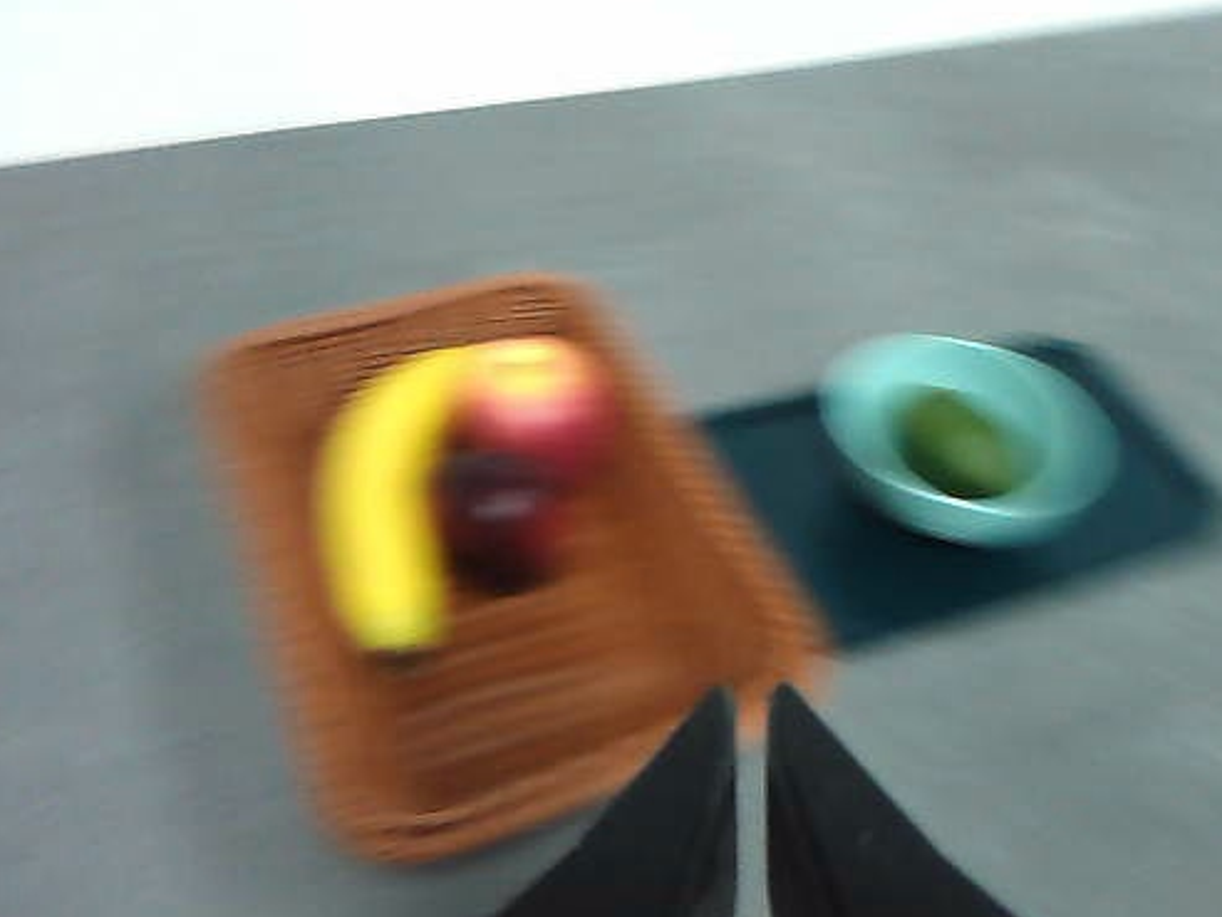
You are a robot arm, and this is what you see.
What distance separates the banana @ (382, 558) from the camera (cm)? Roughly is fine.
48 centimeters

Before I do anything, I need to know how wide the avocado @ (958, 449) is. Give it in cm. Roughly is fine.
4 centimeters

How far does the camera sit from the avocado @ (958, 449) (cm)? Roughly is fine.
56 centimeters

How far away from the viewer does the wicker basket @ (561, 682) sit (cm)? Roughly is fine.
49 centimeters

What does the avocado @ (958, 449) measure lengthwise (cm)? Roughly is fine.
7 centimeters

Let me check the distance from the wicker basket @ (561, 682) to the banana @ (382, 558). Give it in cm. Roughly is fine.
9 centimeters

